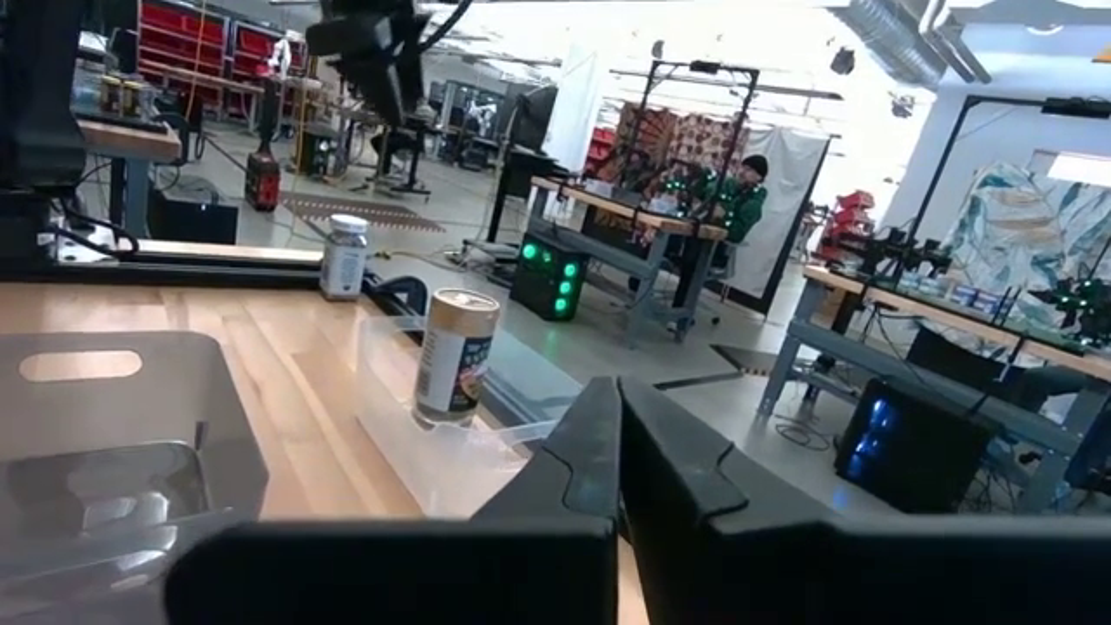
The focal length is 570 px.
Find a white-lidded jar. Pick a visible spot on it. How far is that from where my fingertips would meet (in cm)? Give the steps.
Where the fingertips would meet: pixel (607, 408), depth ≈ 10.9 cm
White-lidded jar: pixel (344, 245), depth ≈ 71.6 cm
Ahead = object depth − fingertip depth = 71.6 − 10.9 = 60.7 cm
Right of the fingertips ≈ -27.6 cm
Down from the fingertips ≈ -10.4 cm
Total distance = √(ahead² + right² + down²) = √(60.7² + (-27.6)² + (-10.4)²) = 67.5 cm
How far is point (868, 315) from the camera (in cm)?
283.1
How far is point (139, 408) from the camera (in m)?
0.39
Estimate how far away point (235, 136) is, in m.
5.27
